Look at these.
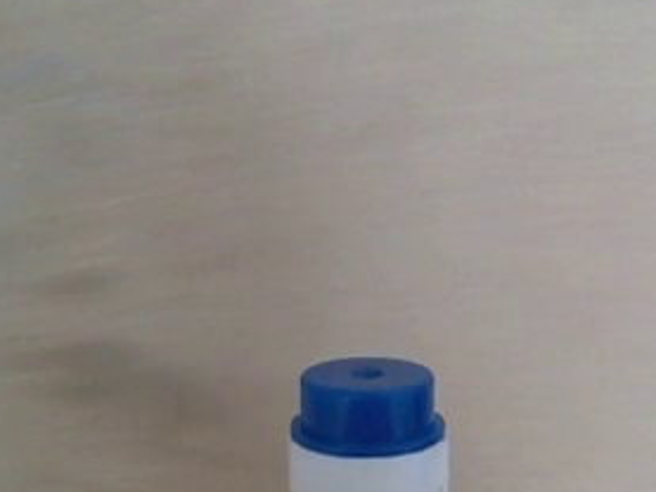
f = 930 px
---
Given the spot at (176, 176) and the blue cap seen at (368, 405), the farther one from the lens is the spot at (176, 176).
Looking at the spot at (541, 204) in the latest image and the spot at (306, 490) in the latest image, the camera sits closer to the spot at (306, 490) in the latest image.
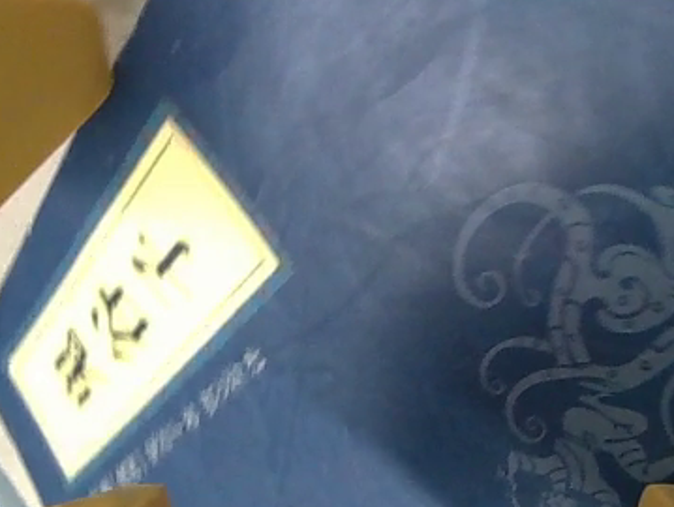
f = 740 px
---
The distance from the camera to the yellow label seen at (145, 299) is 15cm.
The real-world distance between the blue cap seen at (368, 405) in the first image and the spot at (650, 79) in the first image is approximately 6cm.
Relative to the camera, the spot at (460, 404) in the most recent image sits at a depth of 11cm.
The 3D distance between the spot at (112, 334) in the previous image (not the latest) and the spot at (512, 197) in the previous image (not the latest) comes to 5cm.
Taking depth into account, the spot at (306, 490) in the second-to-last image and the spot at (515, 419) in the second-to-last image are 4cm apart.
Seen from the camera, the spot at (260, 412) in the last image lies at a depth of 13cm.
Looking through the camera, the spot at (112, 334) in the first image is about 10cm away.
